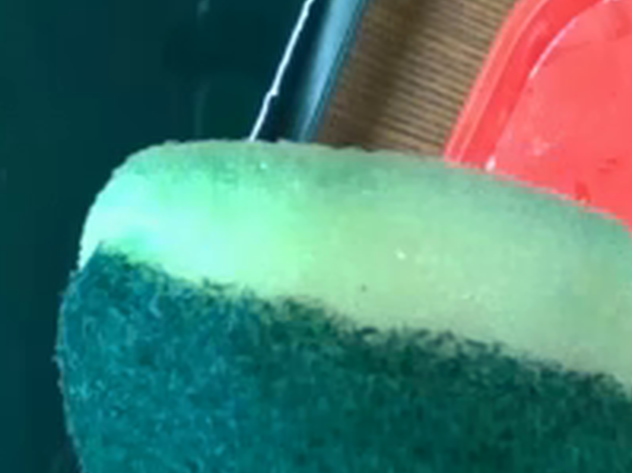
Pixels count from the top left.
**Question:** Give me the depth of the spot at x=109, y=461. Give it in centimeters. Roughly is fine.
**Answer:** Estimated at 8 cm.

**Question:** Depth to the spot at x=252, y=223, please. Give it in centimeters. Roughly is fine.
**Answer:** 8 cm.

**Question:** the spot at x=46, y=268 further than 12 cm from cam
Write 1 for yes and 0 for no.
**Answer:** 1

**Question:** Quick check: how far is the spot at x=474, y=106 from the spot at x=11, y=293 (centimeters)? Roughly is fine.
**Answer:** I get 11 cm.

